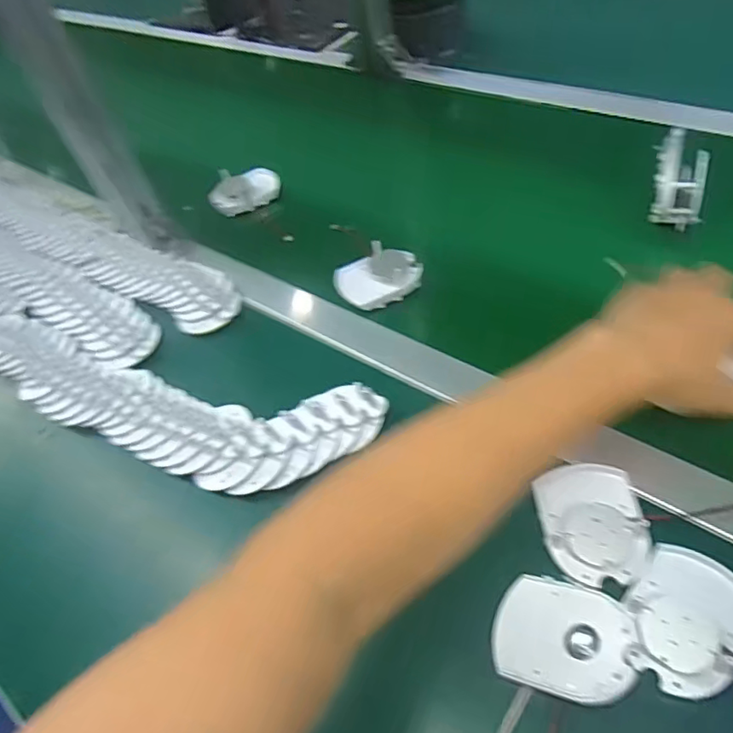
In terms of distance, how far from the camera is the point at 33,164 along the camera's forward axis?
7.229 feet

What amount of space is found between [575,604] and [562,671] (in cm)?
3.6

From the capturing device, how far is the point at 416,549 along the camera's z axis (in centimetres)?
26.8

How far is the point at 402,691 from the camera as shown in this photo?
432 millimetres

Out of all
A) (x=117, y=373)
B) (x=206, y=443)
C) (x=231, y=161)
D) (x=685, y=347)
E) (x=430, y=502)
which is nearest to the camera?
(x=430, y=502)

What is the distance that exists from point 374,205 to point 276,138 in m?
0.20

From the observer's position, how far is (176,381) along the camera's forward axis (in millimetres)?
548

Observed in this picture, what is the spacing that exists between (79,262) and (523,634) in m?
0.58

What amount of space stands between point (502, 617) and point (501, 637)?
0.01 metres

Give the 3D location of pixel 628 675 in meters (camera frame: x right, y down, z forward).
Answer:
(0.136, 0.161, 0.291)

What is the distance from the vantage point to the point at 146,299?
592 mm

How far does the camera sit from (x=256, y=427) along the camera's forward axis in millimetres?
451

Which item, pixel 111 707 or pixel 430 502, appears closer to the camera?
pixel 111 707

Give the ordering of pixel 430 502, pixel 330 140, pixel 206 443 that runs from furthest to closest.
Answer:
pixel 330 140
pixel 206 443
pixel 430 502

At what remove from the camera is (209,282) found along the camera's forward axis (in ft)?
1.85

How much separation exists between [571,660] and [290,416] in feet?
0.82

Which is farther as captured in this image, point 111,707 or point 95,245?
point 95,245

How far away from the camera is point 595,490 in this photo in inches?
14.58

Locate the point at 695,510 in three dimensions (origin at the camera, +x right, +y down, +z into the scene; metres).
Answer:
(0.206, 0.090, 0.349)

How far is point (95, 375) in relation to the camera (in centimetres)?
52.0

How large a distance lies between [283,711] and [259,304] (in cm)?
40.8

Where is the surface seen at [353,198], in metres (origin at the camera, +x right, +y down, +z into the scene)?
(-0.021, -0.264, 0.894)

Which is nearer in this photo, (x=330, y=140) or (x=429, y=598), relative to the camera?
(x=429, y=598)
